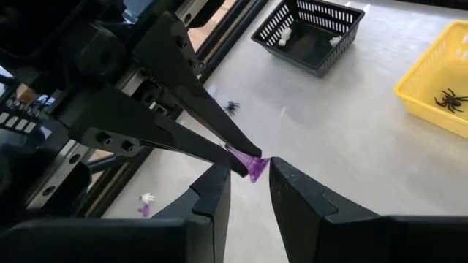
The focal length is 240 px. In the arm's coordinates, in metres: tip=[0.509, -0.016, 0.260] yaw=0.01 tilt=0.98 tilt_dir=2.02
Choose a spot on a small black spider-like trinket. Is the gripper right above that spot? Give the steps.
Small black spider-like trinket: at (452, 101)
Going straight down, the gripper lands at: (347, 225)
Offset right in the image ≈ 0.149 m
Offset up in the image ≈ 0.135 m
Image right, in the arm's axes = (cos(yaw), sin(yaw)) = (cos(0.01), sin(0.01)) = (1.000, 0.010)
Image up, in the arm's axes = (-sin(yaw), cos(yaw)) = (-0.010, 1.000)
Move = offset right * image right + offset up * image up = 0.149 * (1.000, 0.010) + 0.135 * (-0.010, 1.000) = (0.148, 0.136) m
Target = tip + move = (0.509, -0.016) + (0.148, 0.136) = (0.657, 0.120) m
Distance to move = sqrt(0.148^2 + 0.136^2) = 0.201 m
Lined up (within 0.02 m)? 0.201 >= 0.02, so no
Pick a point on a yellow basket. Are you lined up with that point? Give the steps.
Yellow basket: at (437, 74)
Going straight down, the gripper lands at: (347, 225)
Offset right in the image ≈ 0.148 m
Offset up in the image ≈ 0.176 m
Image right, in the arm's axes = (cos(yaw), sin(yaw)) = (cos(0.01), sin(0.01)) = (1.000, 0.010)
Image up, in the arm's axes = (-sin(yaw), cos(yaw)) = (-0.010, 1.000)
Move = offset right * image right + offset up * image up = 0.148 * (1.000, 0.010) + 0.176 * (-0.010, 1.000) = (0.146, 0.177) m
Target = tip + move = (0.509, -0.016) + (0.146, 0.177) = (0.655, 0.161) m
Distance to move = sqrt(0.146^2 + 0.177^2) = 0.229 m
Lined up (within 0.02 m)? 0.229 >= 0.02, so no
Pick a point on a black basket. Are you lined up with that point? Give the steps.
Black basket: at (320, 20)
Going straight down, the gripper lands at: (347, 225)
Offset right in the image ≈ 0.031 m (measured in the arm's xy plane; from this camera angle, the point appears left of the landing spot)
Offset up in the image ≈ 0.336 m
Image right, in the arm's axes = (cos(yaw), sin(yaw)) = (cos(0.01), sin(0.01)) = (1.000, 0.010)
Image up, in the arm's axes = (-sin(yaw), cos(yaw)) = (-0.010, 1.000)
Move = offset right * image right + offset up * image up = 0.031 * (1.000, 0.010) + 0.336 * (-0.010, 1.000) = (0.028, 0.336) m
Target = tip + move = (0.509, -0.016) + (0.028, 0.336) = (0.537, 0.320) m
Distance to move = sqrt(0.028^2 + 0.336^2) = 0.337 m
Lined up (within 0.02 m)? 0.337 >= 0.02, so no
